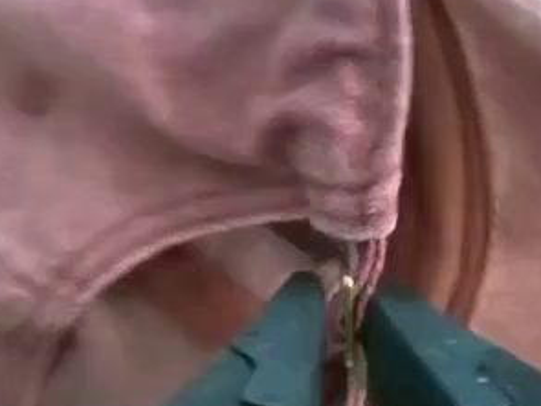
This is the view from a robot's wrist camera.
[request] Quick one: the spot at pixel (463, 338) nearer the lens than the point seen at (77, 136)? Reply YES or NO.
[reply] YES
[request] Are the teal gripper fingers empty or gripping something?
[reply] Gripping something
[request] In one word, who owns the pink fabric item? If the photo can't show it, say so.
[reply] Unknown
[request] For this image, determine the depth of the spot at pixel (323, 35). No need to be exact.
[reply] about 4 inches
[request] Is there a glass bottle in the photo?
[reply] No, there is no glass bottle in view.
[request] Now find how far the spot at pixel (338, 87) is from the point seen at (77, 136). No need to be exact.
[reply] about 2 inches
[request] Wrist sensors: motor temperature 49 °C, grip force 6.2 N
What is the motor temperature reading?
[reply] 49 °C
